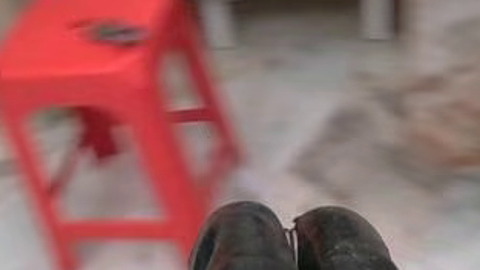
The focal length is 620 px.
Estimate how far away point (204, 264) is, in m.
0.085
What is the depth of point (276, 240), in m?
0.082
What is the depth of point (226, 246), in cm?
8.0
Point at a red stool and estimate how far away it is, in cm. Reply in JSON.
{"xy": [85, 49], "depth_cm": 89.1}
